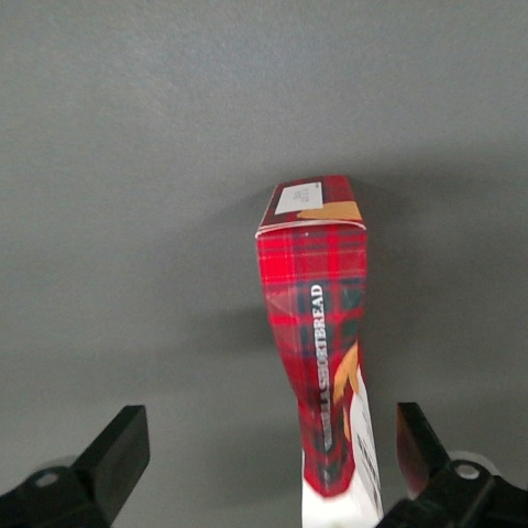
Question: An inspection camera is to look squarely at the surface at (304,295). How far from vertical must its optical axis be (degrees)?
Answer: About 6 degrees.

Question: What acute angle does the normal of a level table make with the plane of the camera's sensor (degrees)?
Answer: About 70 degrees.

